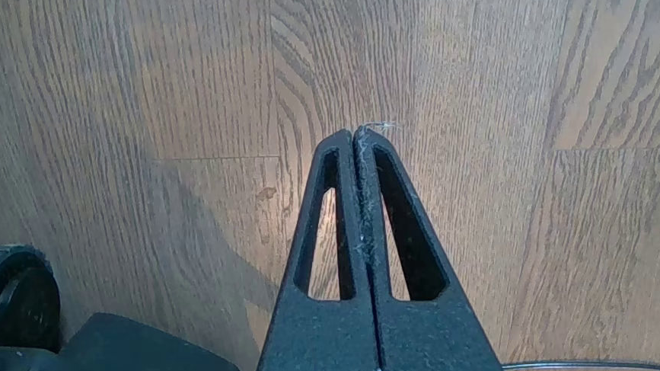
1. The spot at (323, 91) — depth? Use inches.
Roughly 17.4 inches.
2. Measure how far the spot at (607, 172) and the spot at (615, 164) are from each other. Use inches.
0.4 inches or so.
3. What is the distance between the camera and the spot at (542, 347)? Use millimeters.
That's 570 millimeters.
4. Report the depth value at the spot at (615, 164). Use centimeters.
It's about 47.2 centimeters away.
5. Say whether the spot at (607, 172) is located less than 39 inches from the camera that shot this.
yes
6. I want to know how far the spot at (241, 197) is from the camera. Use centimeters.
I'd say 48.9 centimeters.
